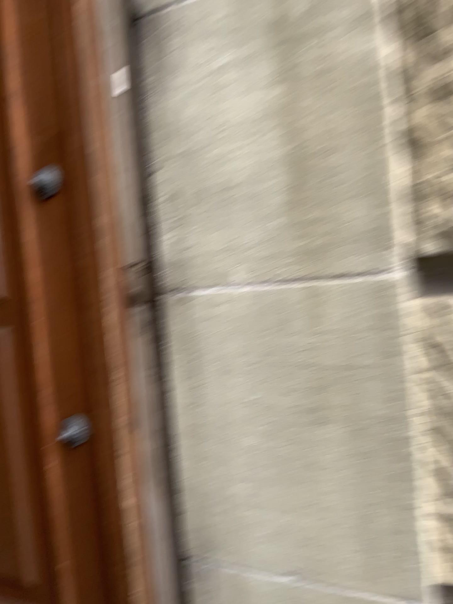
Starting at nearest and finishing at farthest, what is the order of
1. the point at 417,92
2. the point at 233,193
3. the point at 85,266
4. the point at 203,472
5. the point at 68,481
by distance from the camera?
the point at 417,92
the point at 233,193
the point at 203,472
the point at 85,266
the point at 68,481

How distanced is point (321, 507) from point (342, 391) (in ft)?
0.66

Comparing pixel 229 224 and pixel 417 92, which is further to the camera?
pixel 229 224

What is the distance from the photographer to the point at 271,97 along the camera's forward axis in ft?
2.71

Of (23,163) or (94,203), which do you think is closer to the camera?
(94,203)

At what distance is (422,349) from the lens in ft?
2.49

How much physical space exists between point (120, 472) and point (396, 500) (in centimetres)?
52

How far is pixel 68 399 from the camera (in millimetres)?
1067

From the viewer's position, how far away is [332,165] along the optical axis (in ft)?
2.58

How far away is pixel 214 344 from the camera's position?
2.98ft

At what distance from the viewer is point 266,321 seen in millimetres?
857

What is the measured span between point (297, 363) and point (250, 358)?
3.4 inches

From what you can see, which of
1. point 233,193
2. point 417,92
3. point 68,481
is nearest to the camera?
point 417,92

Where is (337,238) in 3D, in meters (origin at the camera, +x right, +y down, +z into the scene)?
(0.17, -0.10, 0.79)

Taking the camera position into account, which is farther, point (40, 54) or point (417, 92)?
point (40, 54)

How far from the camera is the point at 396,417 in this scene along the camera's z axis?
0.77 meters

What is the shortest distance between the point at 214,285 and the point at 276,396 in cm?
22

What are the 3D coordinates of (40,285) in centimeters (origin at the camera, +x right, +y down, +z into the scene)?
(-39, -3, 106)

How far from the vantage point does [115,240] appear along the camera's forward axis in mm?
1002

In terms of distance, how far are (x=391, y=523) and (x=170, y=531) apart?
1.60 feet

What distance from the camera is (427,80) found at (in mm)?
737

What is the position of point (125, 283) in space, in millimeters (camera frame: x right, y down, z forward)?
(-206, -34, 1015)

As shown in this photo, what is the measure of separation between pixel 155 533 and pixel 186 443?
236 mm
